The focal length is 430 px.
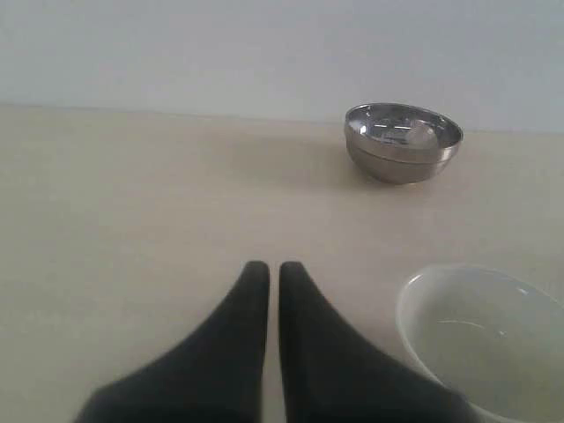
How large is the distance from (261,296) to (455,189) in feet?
1.575

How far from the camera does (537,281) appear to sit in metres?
0.393

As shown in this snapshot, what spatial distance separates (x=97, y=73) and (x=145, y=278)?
0.381m

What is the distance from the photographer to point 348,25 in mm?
584

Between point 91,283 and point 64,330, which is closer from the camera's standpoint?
point 64,330

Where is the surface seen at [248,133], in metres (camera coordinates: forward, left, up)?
(0.630, 0.047, 0.085)

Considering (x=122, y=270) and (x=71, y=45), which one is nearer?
(x=122, y=270)

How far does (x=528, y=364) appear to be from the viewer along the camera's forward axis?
1.020 ft

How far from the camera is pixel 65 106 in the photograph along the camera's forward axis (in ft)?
2.165

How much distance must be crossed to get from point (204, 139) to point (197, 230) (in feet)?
0.681

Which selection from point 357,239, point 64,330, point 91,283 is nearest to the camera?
point 64,330

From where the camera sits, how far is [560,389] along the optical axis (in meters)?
0.292

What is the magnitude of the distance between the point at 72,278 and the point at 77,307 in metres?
0.036

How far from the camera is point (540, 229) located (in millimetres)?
461

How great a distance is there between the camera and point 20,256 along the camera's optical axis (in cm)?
39.0

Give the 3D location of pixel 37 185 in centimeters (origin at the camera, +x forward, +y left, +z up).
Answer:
(48.7, 27.0, 0.7)

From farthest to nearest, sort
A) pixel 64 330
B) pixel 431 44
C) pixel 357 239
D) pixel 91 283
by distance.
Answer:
pixel 431 44 → pixel 357 239 → pixel 91 283 → pixel 64 330

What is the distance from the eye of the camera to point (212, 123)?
25.73 inches

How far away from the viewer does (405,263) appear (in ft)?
1.328

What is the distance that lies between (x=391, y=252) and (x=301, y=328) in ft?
1.167

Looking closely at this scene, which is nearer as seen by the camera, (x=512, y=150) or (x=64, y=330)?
(x=64, y=330)

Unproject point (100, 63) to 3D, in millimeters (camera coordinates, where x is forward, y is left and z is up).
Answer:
(620, 254, 181)

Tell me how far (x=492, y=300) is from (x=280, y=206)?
8.84 inches
